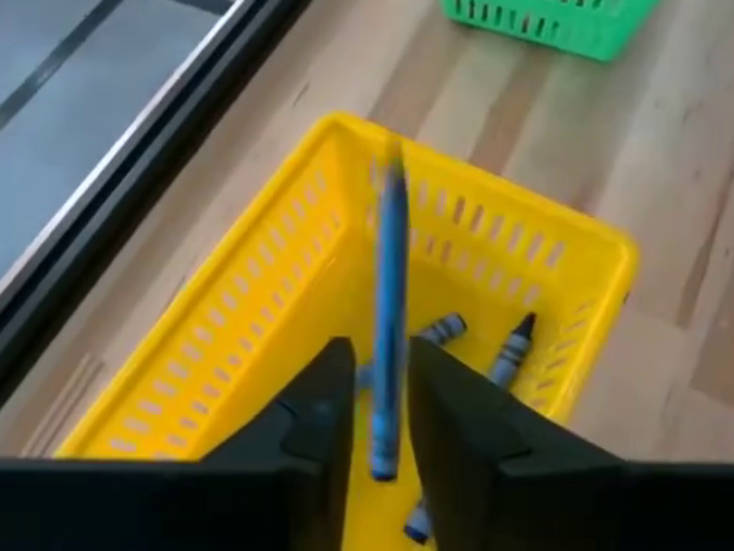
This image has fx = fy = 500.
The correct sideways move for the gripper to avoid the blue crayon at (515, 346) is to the left.
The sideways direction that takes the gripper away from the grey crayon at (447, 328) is left.
